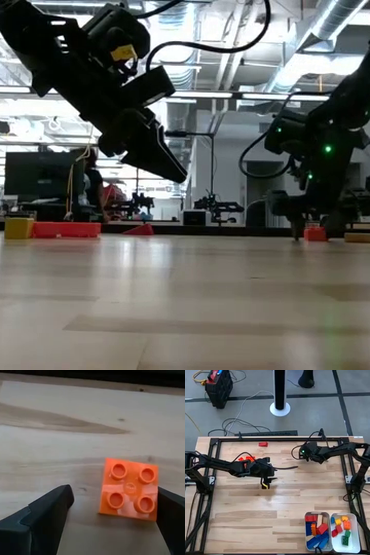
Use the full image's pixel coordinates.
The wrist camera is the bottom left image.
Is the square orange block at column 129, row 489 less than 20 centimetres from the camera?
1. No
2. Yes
2
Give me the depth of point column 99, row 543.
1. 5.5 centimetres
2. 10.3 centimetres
2
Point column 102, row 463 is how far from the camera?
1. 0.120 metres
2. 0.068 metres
1
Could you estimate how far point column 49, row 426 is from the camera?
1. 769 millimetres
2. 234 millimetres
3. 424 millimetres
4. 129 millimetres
4
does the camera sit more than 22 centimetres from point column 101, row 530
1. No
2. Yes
1
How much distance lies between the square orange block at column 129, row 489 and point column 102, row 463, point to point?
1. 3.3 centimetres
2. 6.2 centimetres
1
